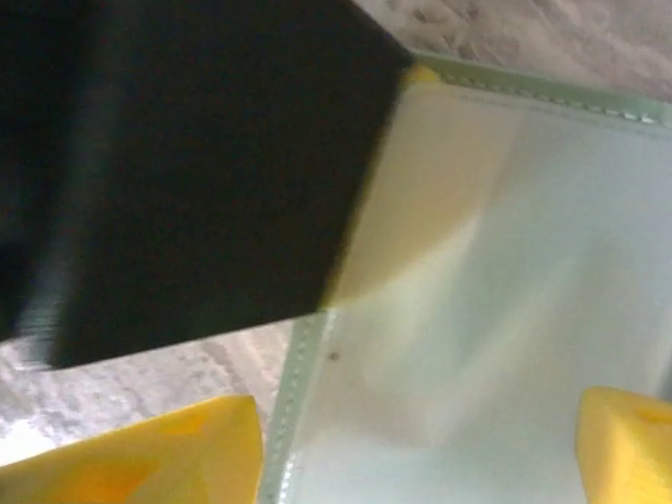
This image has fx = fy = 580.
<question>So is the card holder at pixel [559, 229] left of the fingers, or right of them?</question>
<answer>right</answer>
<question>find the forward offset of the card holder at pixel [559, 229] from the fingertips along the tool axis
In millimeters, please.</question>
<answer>25 mm</answer>
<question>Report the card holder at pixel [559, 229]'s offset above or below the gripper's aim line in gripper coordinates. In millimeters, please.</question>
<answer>21 mm up</answer>
